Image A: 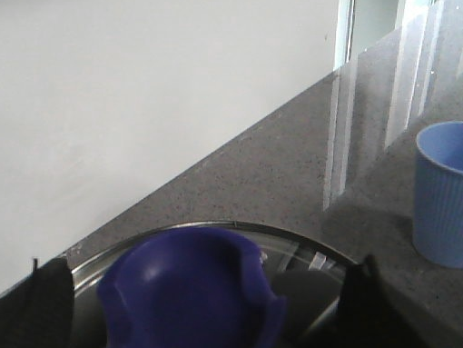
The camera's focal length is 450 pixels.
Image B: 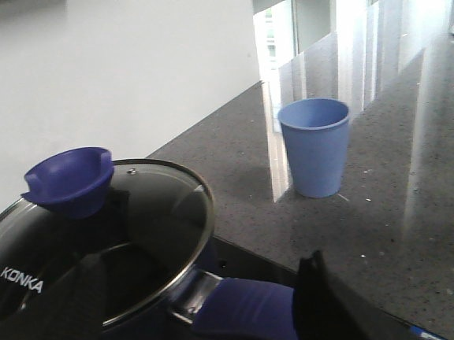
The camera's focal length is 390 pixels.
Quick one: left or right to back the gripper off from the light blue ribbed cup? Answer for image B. left
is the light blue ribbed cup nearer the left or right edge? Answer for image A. right
